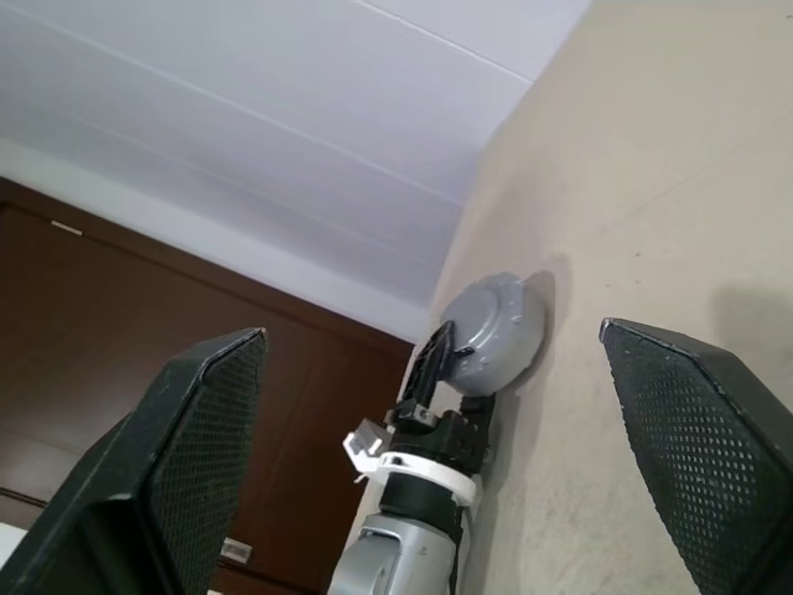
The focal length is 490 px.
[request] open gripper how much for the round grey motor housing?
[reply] 5.8 centimetres.
